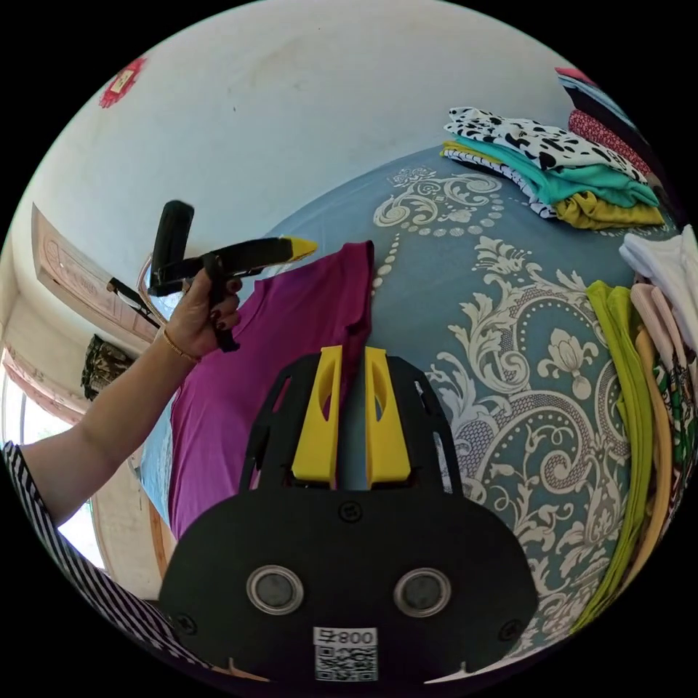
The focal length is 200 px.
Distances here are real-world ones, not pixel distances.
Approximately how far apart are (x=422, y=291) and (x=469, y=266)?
64 mm

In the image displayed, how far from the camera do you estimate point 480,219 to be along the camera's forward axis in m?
0.214

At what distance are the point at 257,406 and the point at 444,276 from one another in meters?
0.310

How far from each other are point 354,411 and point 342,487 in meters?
0.078

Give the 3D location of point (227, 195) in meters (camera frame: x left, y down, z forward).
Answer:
(0.428, -0.575, 0.529)

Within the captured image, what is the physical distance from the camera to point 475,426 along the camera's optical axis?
0.139 m

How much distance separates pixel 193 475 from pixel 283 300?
421 mm

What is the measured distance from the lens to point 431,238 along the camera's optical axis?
24.6 cm

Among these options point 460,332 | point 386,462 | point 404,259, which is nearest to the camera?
point 386,462

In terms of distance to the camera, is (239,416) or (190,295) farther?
(239,416)

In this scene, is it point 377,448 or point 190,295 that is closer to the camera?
point 377,448

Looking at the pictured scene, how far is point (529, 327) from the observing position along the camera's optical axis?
5.51 inches

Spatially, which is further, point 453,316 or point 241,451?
point 241,451

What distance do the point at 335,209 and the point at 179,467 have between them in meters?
0.768

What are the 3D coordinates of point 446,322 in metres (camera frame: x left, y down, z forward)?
(-0.100, -0.033, 0.189)

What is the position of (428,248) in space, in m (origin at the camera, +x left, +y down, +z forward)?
(-0.110, -0.144, 0.241)

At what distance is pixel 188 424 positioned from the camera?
0.407 metres

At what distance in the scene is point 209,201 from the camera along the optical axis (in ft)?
1.730

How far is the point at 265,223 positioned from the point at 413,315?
2.442 feet

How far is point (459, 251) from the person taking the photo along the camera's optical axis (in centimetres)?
21.3

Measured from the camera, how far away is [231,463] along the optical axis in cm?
26.8

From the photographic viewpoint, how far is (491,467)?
11.9cm

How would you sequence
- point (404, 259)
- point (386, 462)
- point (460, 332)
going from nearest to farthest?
point (386, 462) < point (460, 332) < point (404, 259)
